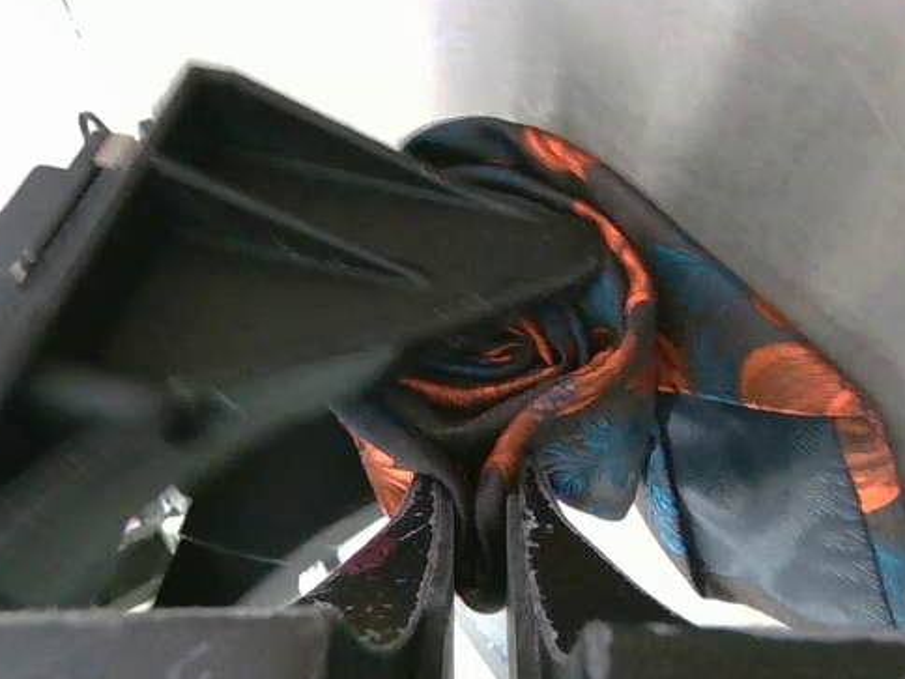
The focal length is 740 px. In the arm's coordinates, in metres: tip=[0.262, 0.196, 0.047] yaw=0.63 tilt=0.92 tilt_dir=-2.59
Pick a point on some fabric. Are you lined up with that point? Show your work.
Fabric: at (660, 388)
Going straight down, the gripper lands at: (627, 386)
Gap right in the image ~ 0.011 m
Gap up in the image ~ 0.013 m
Image right, in the arm's axes = (cos(yaw), sin(yaw)) = (cos(0.63), sin(0.63)) = (0.808, 0.589)
Image up, in the arm's axes = (-sin(yaw), cos(yaw)) = (-0.589, 0.808)
Move = gap right * image right + gap up * image up = 0.011 * (0.808, 0.589) + 0.013 * (-0.589, 0.808) = (0.001, 0.017) m
Target = tip + move = (0.262, 0.196) + (0.001, 0.017) = (0.263, 0.213) m
Distance to move = sqrt(0.001**2 + 0.017**2) = 0.017 m
Lined up (within 0.02 m)? 0.017 < 0.02, so yes
